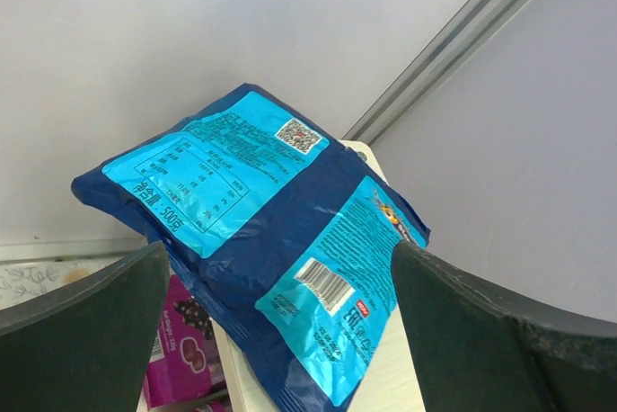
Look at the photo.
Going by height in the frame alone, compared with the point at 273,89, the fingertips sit lower.
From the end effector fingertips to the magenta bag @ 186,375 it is 317 millimeters.
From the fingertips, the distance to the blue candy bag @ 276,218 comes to 83 millimeters.
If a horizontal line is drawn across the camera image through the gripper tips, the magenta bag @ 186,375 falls below it.
